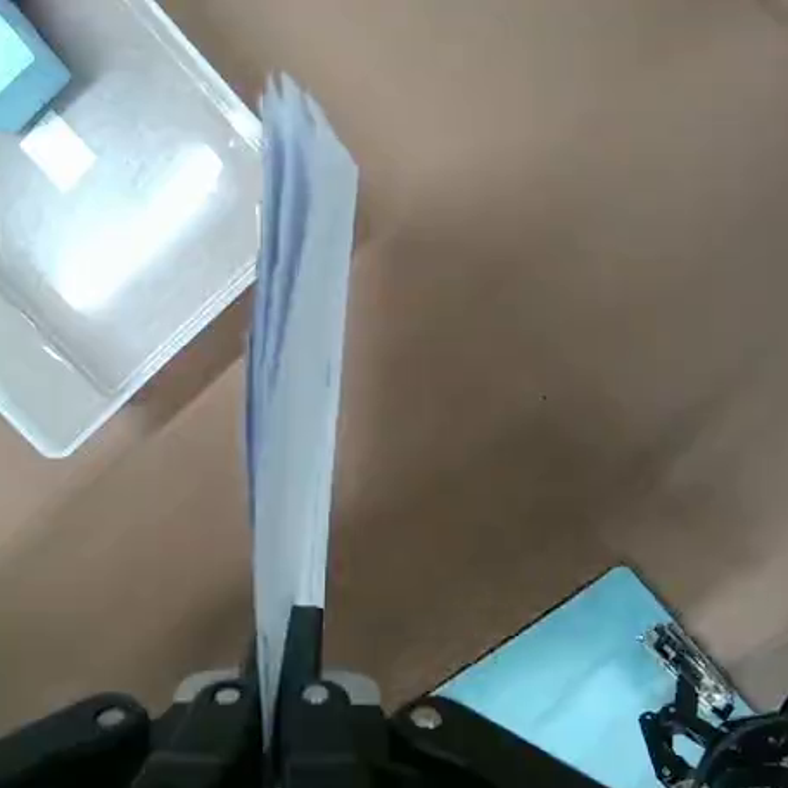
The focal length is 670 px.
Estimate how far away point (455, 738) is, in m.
0.097
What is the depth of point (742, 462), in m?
0.510
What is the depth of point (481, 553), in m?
0.544
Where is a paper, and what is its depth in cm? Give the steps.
Pixel: (311, 177)
Endpoints: (280, 666), (312, 99)
Span in the image = √((312 - 280)² + (666 - 99)²) = 568 px
Real span ≈ 11.6 cm
Distance from the camera = focal length × real span / span in the image = 670 × 11.6 / 568 = 13.7 cm
